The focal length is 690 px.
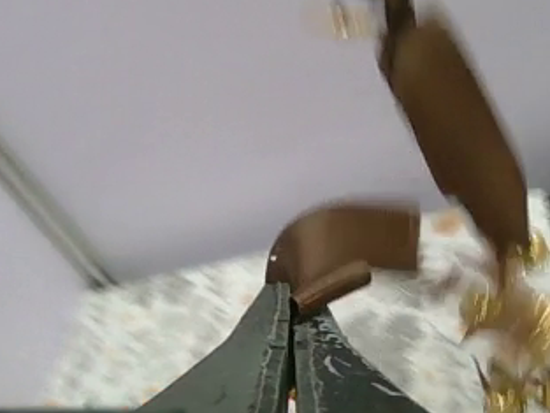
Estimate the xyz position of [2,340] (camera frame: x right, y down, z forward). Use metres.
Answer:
(-0.364, 0.179, 0.925)

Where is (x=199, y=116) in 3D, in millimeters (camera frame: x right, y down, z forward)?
(-96, -114, 882)

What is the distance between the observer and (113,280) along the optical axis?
1114mm

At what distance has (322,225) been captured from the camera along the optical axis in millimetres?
148

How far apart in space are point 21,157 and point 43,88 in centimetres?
13.1

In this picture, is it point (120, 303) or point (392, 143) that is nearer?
point (392, 143)

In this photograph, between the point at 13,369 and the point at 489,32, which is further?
the point at 13,369

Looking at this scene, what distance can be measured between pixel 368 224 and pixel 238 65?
699mm

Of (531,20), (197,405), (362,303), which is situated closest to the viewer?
(197,405)

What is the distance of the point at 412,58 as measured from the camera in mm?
151

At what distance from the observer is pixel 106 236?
105.6 centimetres

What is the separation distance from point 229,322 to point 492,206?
0.77 metres

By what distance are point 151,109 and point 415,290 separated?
0.40 m

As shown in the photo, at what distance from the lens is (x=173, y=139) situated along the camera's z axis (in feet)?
2.99

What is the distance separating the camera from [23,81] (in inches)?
34.66

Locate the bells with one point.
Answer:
[521,317]

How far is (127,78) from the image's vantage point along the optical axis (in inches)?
33.76

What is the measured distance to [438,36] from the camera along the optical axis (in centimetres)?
15.2
